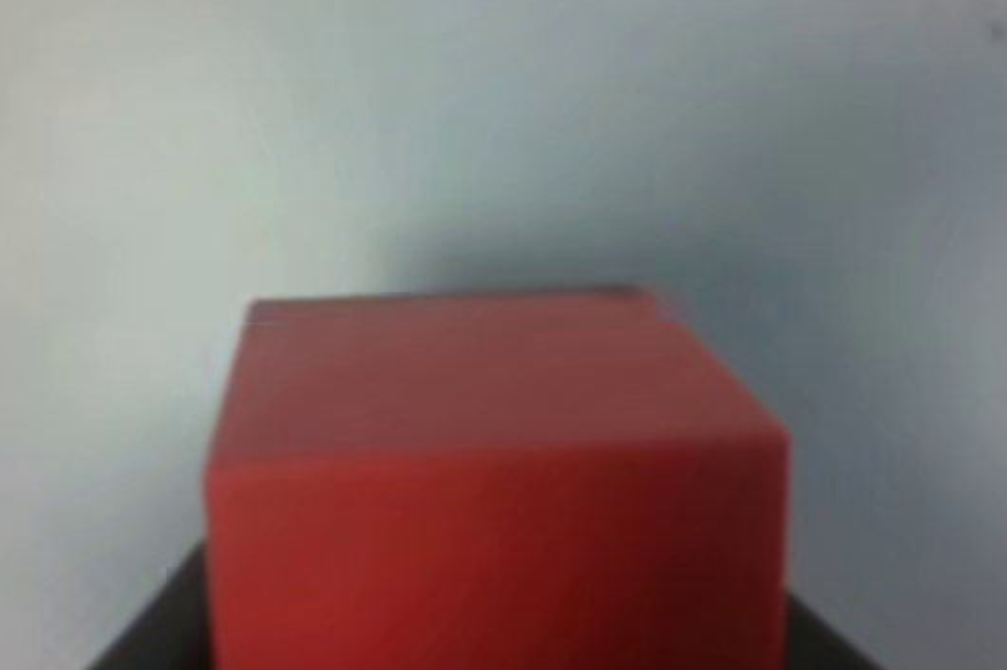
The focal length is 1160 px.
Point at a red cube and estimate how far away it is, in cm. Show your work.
Location: (492, 531)
Edge pixels: (209, 520), (784, 520)
Span in pixels = 784 - 209 = 575 px
Actual span: about 4.8 cm
Depth = focal length * actual span / span in pixels = 1160 * 4.8 / 575 = 9.7 cm
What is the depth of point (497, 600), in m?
0.098
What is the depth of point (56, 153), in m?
0.171
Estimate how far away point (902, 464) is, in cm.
18.4
